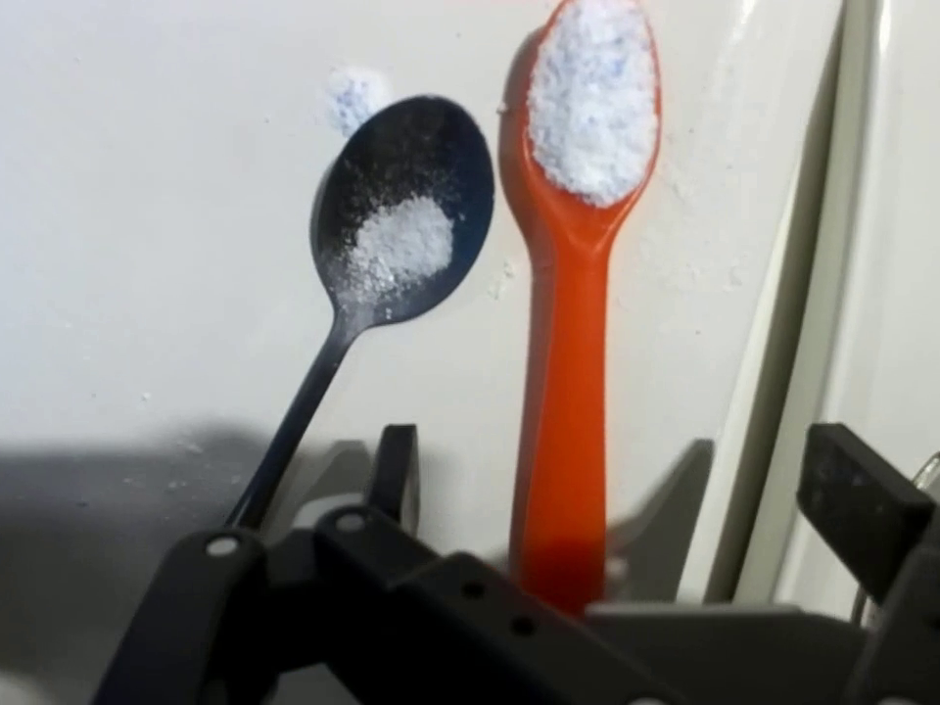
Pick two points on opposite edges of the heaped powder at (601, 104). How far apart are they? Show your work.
Actual size ≈ 3.0 cm
Edges: (527, 104), (657, 104)
Size in pixels = 657 - 527 = 130 px
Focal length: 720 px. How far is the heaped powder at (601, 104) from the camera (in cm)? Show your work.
Distance = focal length * actual size / size in pixels = 720 * 3.0 / 130 = 16.6 cm
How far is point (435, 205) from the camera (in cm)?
16.9
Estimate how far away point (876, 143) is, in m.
0.19
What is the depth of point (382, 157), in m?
0.16
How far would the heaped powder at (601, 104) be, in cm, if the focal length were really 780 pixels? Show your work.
Distance = focal length * actual size / size in pixels = 780 * 3.0 / 130 = 18.0 cm
